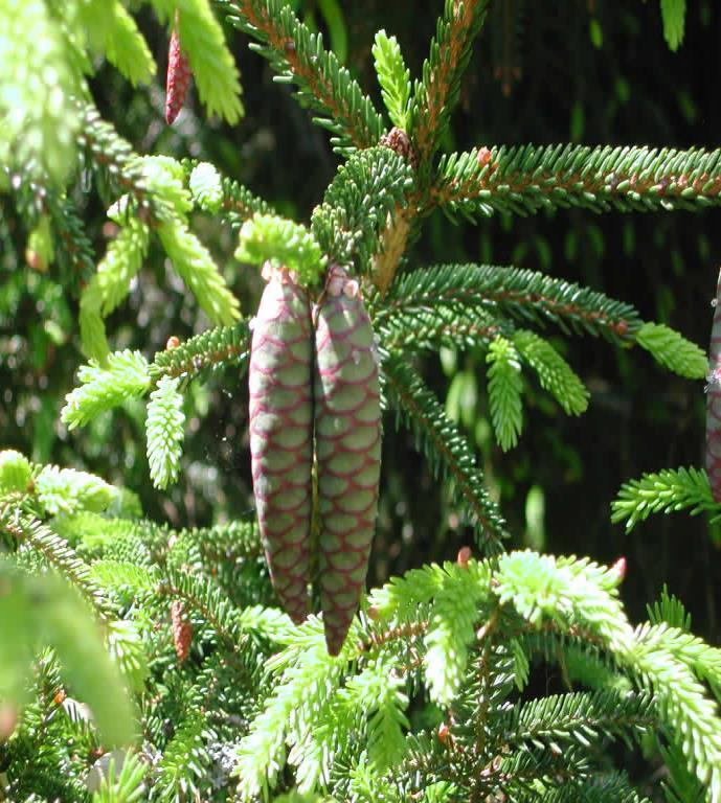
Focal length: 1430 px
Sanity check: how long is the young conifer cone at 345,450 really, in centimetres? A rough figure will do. 7
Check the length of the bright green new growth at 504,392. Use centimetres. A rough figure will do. 3
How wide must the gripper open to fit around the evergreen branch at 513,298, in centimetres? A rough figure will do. 1
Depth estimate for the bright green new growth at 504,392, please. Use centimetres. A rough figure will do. 34
